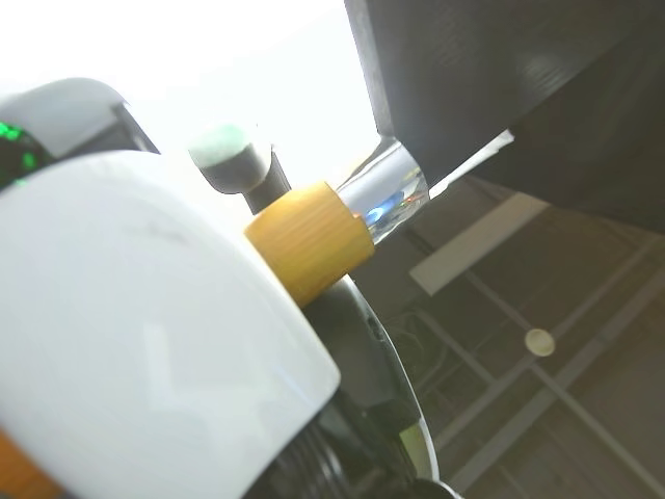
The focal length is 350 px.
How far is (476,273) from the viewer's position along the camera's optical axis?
2.349 m

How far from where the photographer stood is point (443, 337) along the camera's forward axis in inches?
88.98

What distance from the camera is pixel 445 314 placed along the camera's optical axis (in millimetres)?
2305

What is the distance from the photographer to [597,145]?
700mm

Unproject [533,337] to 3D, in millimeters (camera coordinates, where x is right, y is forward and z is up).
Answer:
(1174, 2127, -361)

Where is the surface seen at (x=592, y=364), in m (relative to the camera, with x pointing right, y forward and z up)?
(1.451, 1.969, -0.498)

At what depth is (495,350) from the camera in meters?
2.157

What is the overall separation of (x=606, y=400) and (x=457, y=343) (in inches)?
33.78

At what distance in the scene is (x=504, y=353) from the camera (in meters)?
2.138

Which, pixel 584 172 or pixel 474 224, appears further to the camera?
pixel 474 224

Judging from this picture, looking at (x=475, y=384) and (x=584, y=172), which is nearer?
(x=584, y=172)

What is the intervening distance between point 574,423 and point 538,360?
0.383 metres

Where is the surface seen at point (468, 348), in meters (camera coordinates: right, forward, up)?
(0.783, 2.202, -0.443)

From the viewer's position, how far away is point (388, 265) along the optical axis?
2264 millimetres

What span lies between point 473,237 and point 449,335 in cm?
64.8

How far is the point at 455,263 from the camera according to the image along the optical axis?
6.933 feet

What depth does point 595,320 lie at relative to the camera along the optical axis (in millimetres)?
2081

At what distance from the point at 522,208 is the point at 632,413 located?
133.5cm

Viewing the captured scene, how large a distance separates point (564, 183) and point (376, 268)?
4.801 feet

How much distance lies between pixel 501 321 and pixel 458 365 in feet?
1.315
